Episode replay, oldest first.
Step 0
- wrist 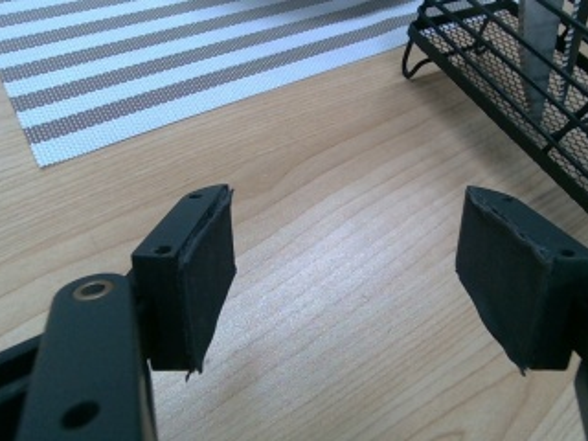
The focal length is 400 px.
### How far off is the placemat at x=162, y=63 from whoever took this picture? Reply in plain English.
The placemat at x=162, y=63 appears at a camera distance of 220 mm.

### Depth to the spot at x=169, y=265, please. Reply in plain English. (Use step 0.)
The camera is separated from the spot at x=169, y=265 by 73 mm.

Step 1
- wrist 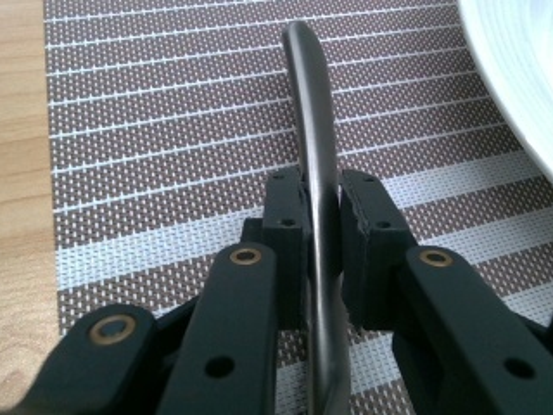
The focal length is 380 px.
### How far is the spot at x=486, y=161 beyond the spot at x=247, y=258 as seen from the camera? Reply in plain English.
Along the optical axis, the spot at x=486, y=161 is offset behind the spot at x=247, y=258 by 50 mm.

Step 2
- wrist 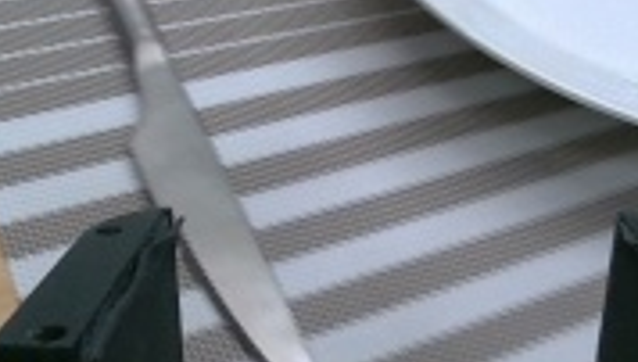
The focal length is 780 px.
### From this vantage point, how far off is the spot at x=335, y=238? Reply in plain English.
The z-distance from the camera to the spot at x=335, y=238 is 203 mm.

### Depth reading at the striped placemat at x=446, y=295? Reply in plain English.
Looking through the camera, the striped placemat at x=446, y=295 is about 196 mm away.

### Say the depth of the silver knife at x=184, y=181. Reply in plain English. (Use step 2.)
As far as I can tell, the silver knife at x=184, y=181 is 208 mm from the camera.

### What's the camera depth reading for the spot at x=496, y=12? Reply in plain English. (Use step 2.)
The distance from the camera to the spot at x=496, y=12 is 229 mm.

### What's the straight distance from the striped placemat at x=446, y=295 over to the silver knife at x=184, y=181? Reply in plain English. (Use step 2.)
The silver knife at x=184, y=181 lies at a distance from the striped placemat at x=446, y=295 of about 75 mm.

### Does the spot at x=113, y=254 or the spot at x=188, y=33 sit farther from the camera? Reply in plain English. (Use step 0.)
Ranking the spot at x=113, y=254 and the spot at x=188, y=33 by depth, the farther comes out as the spot at x=188, y=33.

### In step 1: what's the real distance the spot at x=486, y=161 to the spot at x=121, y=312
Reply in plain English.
The vector from the spot at x=486, y=161 to the spot at x=121, y=312 has a length of 122 mm.

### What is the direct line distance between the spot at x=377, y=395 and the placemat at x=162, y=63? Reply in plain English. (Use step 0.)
As the crow flies, the spot at x=377, y=395 to the placemat at x=162, y=63 is 195 mm.

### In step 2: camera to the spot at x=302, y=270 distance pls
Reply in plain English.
From where the picture was taken, the spot at x=302, y=270 is about 195 mm away.

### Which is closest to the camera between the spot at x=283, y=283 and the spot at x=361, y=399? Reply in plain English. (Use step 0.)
Between the spot at x=283, y=283 and the spot at x=361, y=399, the one that comes first in depth is the spot at x=361, y=399.

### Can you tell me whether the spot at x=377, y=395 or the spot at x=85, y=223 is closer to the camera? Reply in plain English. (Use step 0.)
From the camera's viewpoint, the closer of the spot at x=377, y=395 and the spot at x=85, y=223 is the spot at x=377, y=395.

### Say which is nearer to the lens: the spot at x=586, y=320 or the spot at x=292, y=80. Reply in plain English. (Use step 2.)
Of the spot at x=586, y=320 and the spot at x=292, y=80, the shallower in depth is the spot at x=586, y=320.

